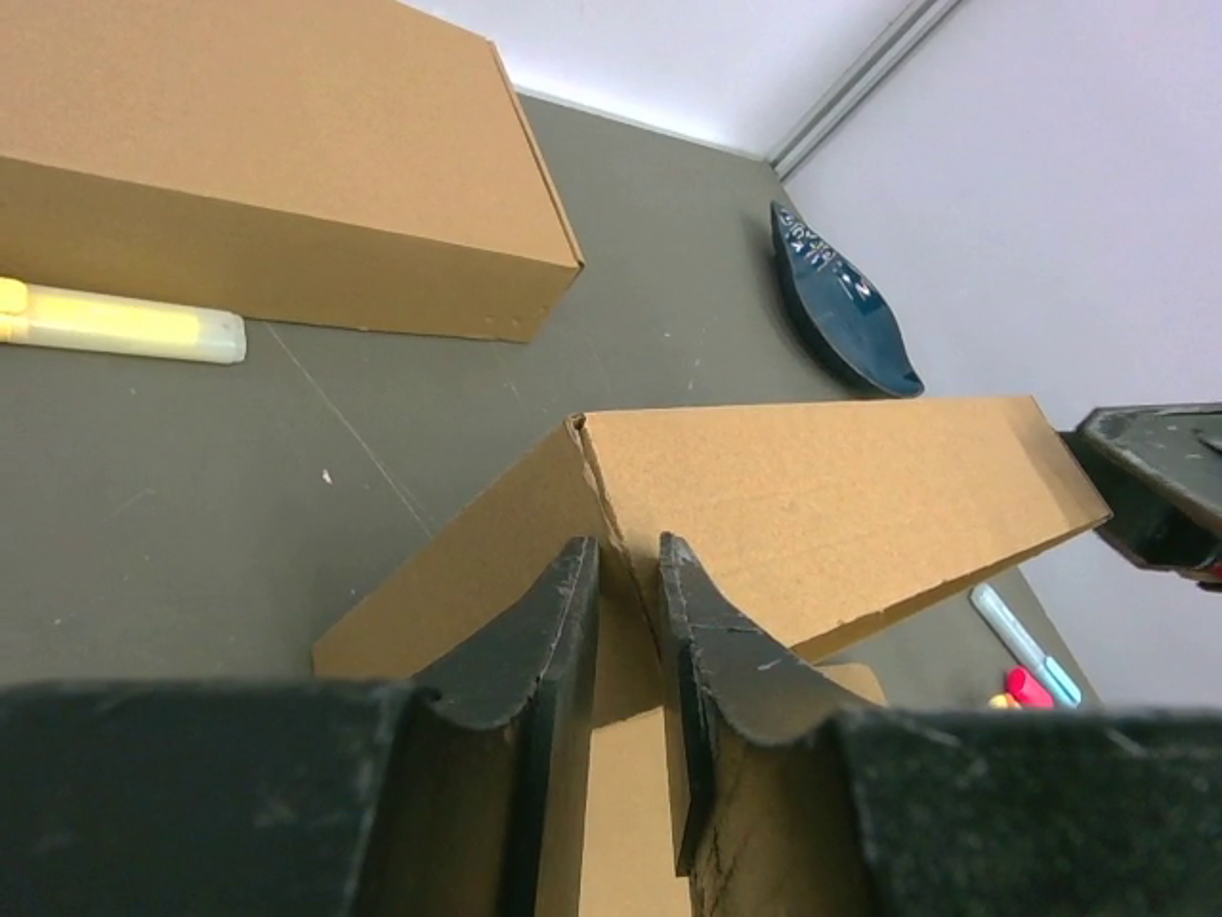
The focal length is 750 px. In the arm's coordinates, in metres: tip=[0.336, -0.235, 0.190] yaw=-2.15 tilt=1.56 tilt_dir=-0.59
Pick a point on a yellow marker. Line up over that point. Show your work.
Yellow marker: at (44, 316)
Going straight down, the gripper lands at: (625, 555)
Error right in the image ≈ -0.148 m
Error up in the image ≈ 0.127 m
Image right, in the arm's axes = (cos(yaw), sin(yaw)) = (cos(-2.15), sin(-2.15)) = (-0.547, -0.837)
Image up, in the arm's axes = (-sin(yaw), cos(yaw)) = (0.837, -0.547)
Move = error right × image right + error up × image up = -0.148 × (-0.547, -0.837) + 0.127 × (0.837, -0.547) = (0.187, 0.054) m
New position = tip + move = (0.336, -0.235) + (0.187, 0.054) = (0.523, -0.181) m
Length of the move = √(0.187² + 0.054²) = 0.195 m
Lined up to begin with (within 0.02 m)? 0.195 ≥ 0.02, so no
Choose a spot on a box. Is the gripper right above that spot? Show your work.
Box: at (287, 161)
Going straight down, the gripper lands at: (625, 555)
Error right in the image ≈ -0.099 m
Error up in the image ≈ 0.208 m
Image right, in the arm's axes = (cos(yaw), sin(yaw)) = (cos(-2.15), sin(-2.15)) = (-0.547, -0.837)
Image up, in the arm's axes = (-sin(yaw), cos(yaw)) = (0.837, -0.547)
Move = error right × image right + error up × image up = -0.099 × (-0.547, -0.837) + 0.208 × (0.837, -0.547) = (0.228, -0.031) m
New position = tip + move = (0.336, -0.235) + (0.228, -0.031) = (0.564, -0.266) m
Length of the move = √(0.228² + (-0.031)²) = 0.230 m
Lined up (within 0.02 m)? 0.230 ≥ 0.02, so no
